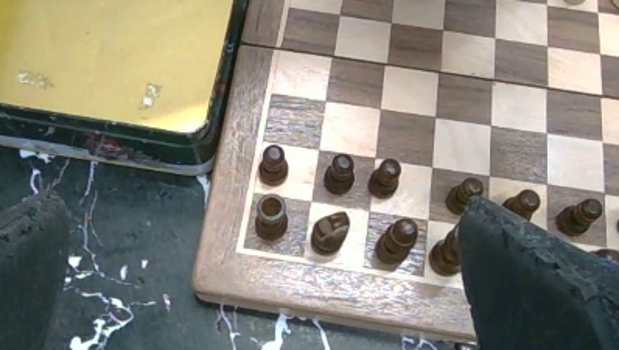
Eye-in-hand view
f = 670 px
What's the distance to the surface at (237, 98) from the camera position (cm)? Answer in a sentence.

The camera sees the surface at (237, 98) at a depth of 37.2 cm.

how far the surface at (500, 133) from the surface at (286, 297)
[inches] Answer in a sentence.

The segment joining the surface at (500, 133) and the surface at (286, 297) has a length of 5.8 in.

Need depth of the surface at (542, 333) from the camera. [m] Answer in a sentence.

The z-distance from the camera to the surface at (542, 333) is 0.109 m.

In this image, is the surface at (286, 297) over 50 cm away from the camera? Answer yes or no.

no

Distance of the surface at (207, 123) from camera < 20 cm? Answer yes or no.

no

